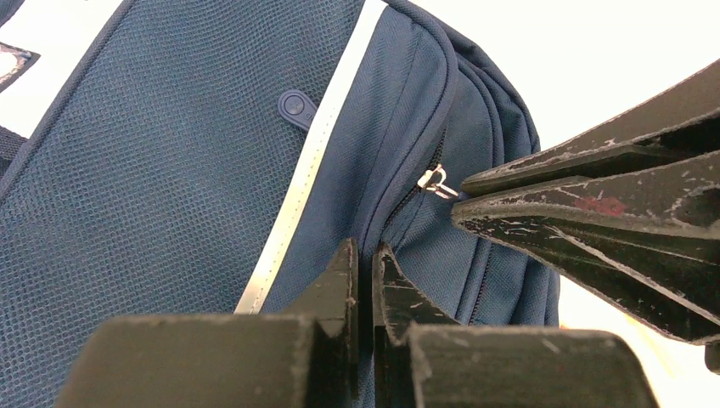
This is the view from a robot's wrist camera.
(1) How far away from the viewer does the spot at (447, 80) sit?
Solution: Roughly 14.6 cm.
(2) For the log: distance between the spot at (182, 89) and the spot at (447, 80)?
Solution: Somewhere around 10.7 cm.
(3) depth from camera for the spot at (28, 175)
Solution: 13.3 cm, roughly.
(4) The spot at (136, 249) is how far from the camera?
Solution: The depth is 13.7 cm.
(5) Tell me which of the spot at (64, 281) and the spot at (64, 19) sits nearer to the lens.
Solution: The spot at (64, 281), I think.
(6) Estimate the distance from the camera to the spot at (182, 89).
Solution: The spot at (182, 89) sits about 14.9 cm away.
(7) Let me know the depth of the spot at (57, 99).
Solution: I'd estimate 13.8 cm.
